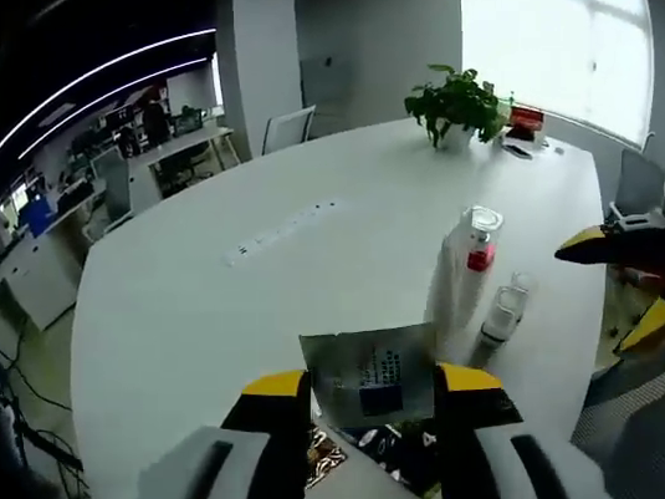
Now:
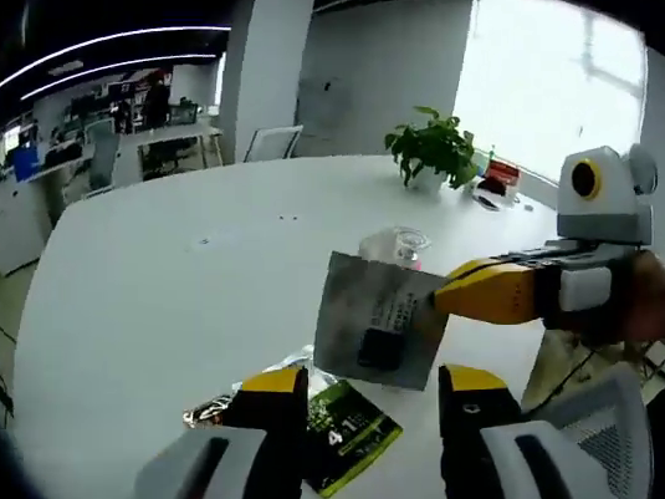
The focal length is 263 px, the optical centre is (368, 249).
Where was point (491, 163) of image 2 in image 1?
[513, 110]
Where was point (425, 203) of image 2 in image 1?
[459, 162]
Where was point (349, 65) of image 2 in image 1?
[345, 37]
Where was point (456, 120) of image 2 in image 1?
[473, 72]
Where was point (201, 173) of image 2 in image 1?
[221, 177]
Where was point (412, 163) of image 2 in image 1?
[438, 124]
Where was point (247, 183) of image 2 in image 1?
[273, 176]
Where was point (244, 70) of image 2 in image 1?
[239, 64]
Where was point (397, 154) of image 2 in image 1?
[419, 117]
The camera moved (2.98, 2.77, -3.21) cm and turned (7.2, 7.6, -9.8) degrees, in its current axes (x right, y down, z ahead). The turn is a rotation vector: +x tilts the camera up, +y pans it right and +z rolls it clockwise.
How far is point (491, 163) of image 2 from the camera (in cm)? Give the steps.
Same point in image 1: (513, 110)
Lens distortion: too large to triangulate
Estimated depth ~ 146.8 cm
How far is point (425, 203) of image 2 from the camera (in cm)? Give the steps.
Same point in image 1: (459, 162)
Lens distortion: too large to triangulate
Estimated depth ~ 93.2 cm
